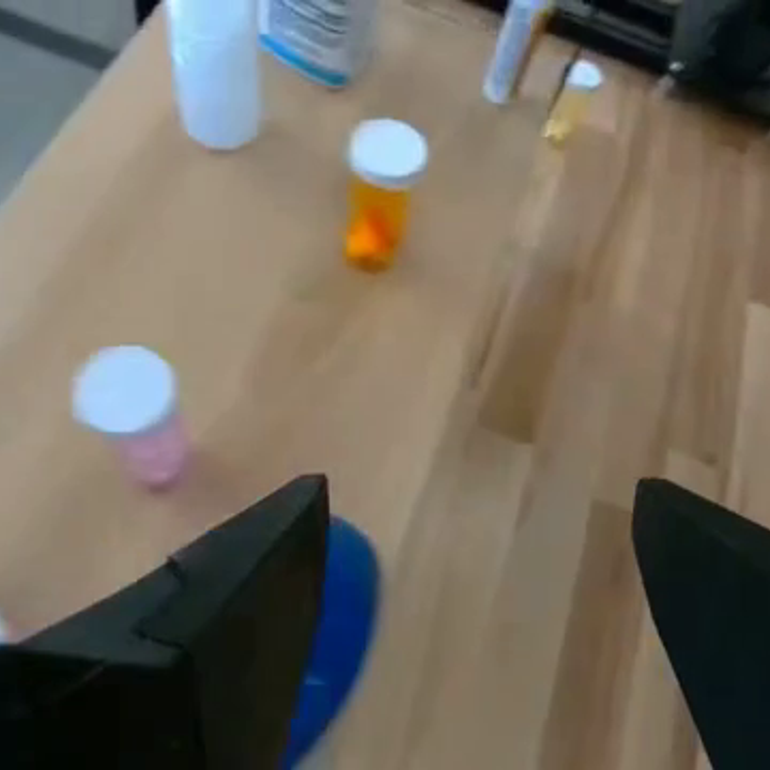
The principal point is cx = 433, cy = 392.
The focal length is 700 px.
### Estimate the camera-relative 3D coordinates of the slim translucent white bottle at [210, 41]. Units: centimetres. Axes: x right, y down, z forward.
(-8.4, -13.2, 26.0)

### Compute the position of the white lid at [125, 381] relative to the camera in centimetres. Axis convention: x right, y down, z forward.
(-8.5, -0.2, 19.2)

